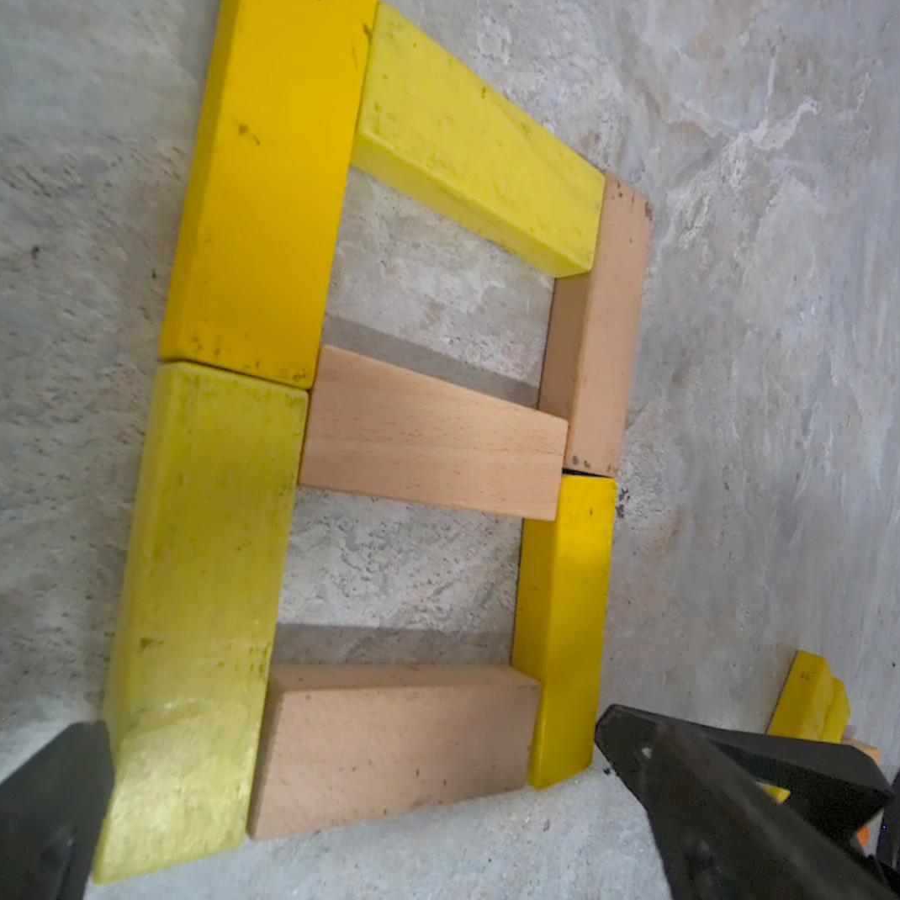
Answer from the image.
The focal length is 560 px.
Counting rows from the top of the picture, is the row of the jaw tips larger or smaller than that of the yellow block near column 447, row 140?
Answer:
larger
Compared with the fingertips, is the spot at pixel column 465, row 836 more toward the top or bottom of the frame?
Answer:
bottom
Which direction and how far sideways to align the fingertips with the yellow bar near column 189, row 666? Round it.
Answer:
left 4 cm
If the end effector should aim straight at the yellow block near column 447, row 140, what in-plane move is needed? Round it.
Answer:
right 2 cm; up 8 cm
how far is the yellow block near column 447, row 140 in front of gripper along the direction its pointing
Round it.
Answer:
9 cm
